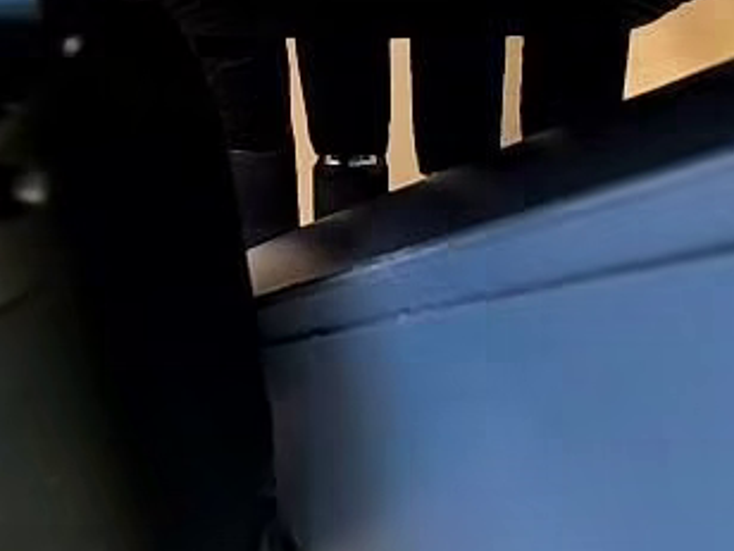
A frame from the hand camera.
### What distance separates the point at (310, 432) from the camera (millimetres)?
87 mm

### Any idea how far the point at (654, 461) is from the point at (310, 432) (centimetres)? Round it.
4 cm

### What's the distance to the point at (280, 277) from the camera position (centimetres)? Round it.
8 cm

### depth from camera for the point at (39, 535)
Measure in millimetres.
59 mm

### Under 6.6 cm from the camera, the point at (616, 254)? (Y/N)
Y

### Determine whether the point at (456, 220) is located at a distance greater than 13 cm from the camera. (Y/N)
N

